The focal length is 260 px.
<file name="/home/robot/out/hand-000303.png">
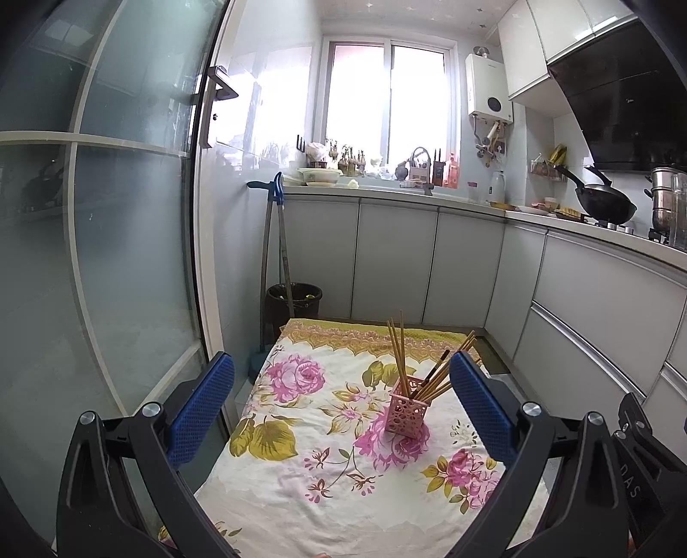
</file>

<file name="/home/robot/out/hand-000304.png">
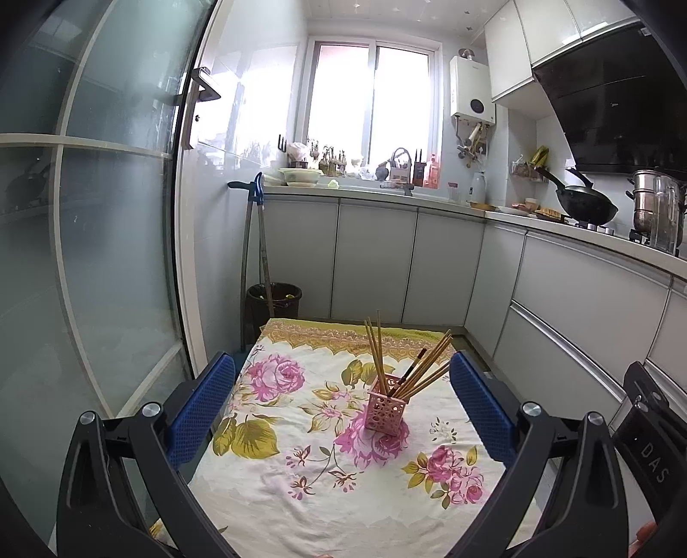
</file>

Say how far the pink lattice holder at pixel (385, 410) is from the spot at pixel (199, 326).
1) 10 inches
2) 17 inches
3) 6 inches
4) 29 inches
2) 17 inches
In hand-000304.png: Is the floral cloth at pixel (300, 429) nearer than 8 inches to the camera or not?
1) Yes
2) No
2) No
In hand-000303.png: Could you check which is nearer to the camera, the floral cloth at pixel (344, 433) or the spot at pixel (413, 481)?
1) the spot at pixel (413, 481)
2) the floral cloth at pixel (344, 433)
1) the spot at pixel (413, 481)
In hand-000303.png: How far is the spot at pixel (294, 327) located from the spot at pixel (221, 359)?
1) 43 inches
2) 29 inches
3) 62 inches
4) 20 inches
2) 29 inches
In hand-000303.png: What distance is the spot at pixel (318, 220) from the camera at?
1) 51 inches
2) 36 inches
1) 51 inches
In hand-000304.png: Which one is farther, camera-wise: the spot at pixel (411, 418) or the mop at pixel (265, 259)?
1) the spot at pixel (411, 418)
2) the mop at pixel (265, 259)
2) the mop at pixel (265, 259)
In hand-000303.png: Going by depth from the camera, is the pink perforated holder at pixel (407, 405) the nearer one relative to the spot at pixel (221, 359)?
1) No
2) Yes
1) No
